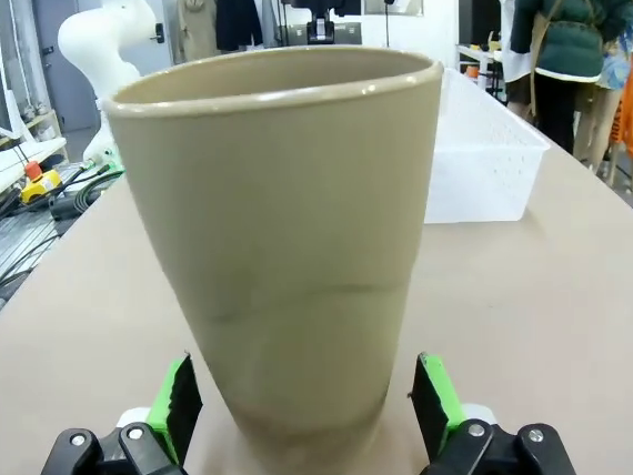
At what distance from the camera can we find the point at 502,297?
24.8 centimetres

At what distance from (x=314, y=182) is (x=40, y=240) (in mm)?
777

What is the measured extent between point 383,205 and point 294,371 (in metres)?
0.052

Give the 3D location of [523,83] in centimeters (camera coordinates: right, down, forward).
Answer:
(113.0, -84.1, 189.0)

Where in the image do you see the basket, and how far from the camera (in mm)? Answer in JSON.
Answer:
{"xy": [482, 152], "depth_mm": 277}

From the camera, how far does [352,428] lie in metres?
0.133

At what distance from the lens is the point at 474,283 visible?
263 mm

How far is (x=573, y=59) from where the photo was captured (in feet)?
4.536

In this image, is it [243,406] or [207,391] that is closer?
[243,406]

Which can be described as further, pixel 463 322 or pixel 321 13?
pixel 321 13

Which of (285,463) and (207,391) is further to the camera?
(207,391)

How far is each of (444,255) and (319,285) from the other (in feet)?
0.740

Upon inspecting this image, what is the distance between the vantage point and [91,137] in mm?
4017

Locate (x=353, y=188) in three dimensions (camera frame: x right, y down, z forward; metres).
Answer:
(0.007, -0.010, 0.077)

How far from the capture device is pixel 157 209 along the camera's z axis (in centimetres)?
8.2

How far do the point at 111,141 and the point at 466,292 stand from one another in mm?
795

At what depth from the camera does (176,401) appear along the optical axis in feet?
0.355

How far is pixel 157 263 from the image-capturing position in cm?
30.7
